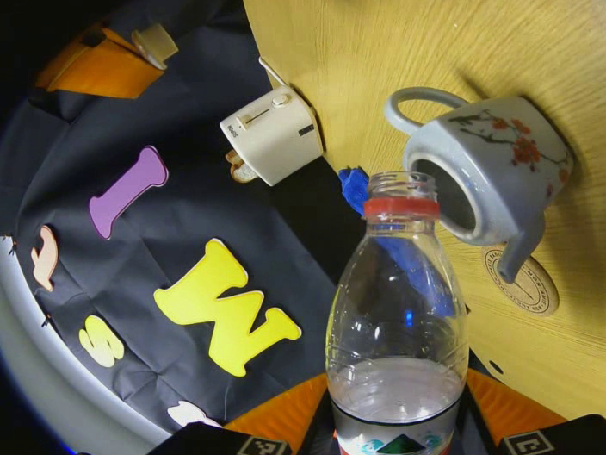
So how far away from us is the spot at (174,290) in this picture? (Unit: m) 0.716 metres
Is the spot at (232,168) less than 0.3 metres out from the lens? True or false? false
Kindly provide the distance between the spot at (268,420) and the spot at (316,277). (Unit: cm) 58.0 centimetres
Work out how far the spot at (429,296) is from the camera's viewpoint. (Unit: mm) 82 millimetres
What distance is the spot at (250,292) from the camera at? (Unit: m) 0.685 metres
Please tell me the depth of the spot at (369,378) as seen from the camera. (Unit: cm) 8.2 centimetres
